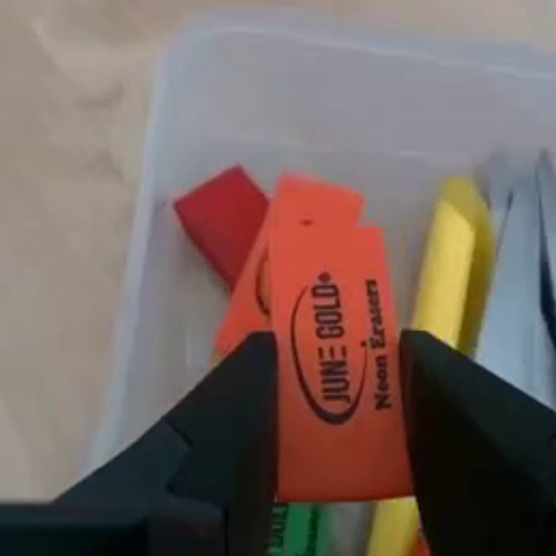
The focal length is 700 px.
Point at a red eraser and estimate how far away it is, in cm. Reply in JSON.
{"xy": [224, 207], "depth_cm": 16.2}
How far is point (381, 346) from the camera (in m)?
0.106
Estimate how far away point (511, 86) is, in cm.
18.7
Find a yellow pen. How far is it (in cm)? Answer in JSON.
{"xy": [458, 265], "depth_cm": 16.0}
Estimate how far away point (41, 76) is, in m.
0.184
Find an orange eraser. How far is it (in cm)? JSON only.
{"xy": [342, 439], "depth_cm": 9.9}
